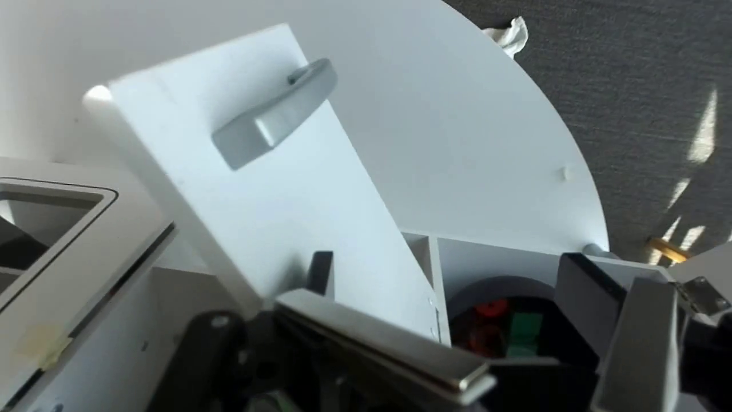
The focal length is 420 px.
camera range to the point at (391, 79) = 44.3 centimeters
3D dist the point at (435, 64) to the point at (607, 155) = 101.8 centimeters
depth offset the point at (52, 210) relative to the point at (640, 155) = -78.4 centimeters
